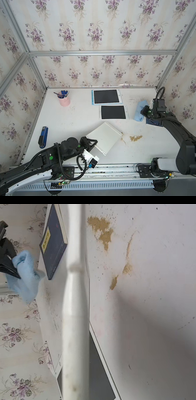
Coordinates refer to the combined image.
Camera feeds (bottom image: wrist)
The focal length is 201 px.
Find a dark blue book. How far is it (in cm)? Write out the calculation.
Location: (53, 241)
Endpoints: (46, 273), (61, 212)
Apparent size = sqrt((61 - 46)^2 + (273 - 212)^2) = 63 px
Actual size ≈ 19.5 cm
Depth = focal length * actual size / apparent size = 201 * 19.5 / 63 = 62.2 cm
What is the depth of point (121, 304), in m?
0.344
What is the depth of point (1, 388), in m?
0.743
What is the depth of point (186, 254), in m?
0.226
